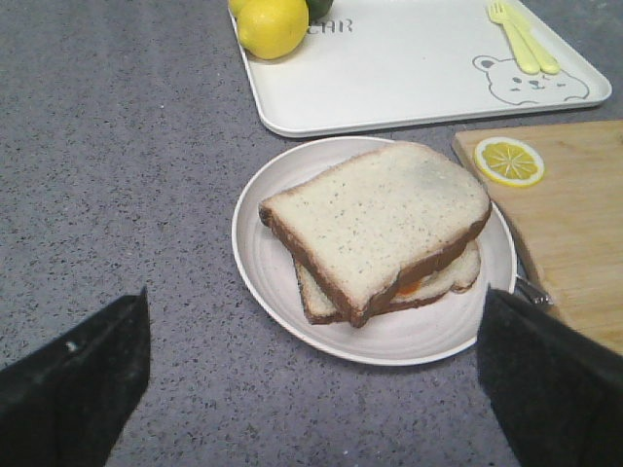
Q: What's the z-distance of the surface at (382,70) from the camera? Tell me briefly.
A: Close to 52.0 centimetres.
Q: Could you tell me how far apart the surface at (386,201) and the surface at (61,348) really are? Tell me briefly.
A: Straight line: 26.3 centimetres.
Q: Which is at a greater distance from the camera, the surface at (368,164) or the surface at (153,91)? Tell me briefly.
A: The farther one is the surface at (153,91).
Q: Along the viewing direction, how far away is the surface at (61,348)? Tell me briefly.
A: The camera is 7.7 centimetres from the surface at (61,348).
Q: What is the distance between the camera and the surface at (331,398)? Tell me briefly.
A: Estimated at 28.3 centimetres.
Q: How far from the camera would you say the surface at (170,84) is? Tell me briefly.
A: About 47.7 centimetres from the camera.
Q: So how far away from us is the surface at (386,201) in this picture? Tell me briefly.
A: Approximately 32.2 centimetres.
